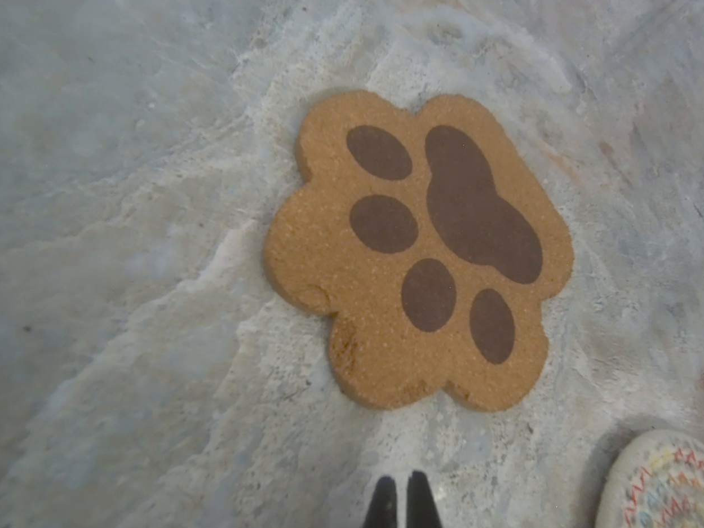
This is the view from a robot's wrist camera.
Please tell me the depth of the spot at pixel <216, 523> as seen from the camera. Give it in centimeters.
About 9.3 centimeters
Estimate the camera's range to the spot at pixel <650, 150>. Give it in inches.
About 8.5 inches
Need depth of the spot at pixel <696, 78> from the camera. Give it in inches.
About 10.8 inches
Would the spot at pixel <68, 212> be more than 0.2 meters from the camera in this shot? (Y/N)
N
